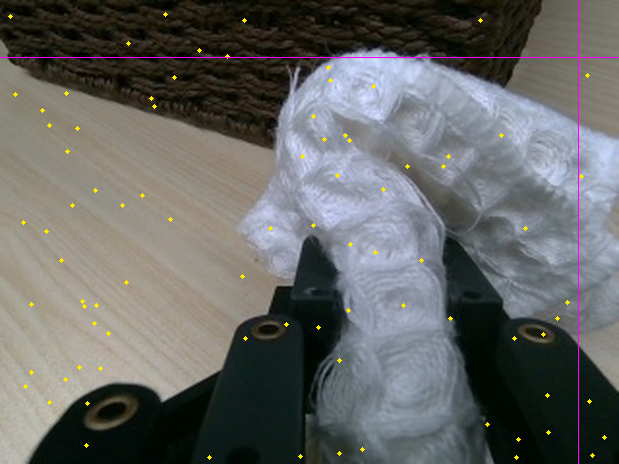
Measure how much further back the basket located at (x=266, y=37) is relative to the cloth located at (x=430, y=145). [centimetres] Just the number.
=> 7.8
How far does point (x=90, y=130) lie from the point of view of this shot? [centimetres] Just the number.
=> 22.2
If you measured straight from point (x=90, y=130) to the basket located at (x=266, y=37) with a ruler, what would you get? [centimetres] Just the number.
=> 11.6
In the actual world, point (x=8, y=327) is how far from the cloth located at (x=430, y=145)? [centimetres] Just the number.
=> 15.8
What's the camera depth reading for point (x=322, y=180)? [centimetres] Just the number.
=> 8.7
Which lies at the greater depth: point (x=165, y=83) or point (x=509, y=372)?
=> point (x=165, y=83)
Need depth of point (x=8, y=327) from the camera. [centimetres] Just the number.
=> 15.5
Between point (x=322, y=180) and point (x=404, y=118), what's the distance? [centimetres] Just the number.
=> 2.1
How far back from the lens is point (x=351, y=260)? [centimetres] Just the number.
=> 8.0
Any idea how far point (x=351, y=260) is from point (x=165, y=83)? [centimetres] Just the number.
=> 16.5
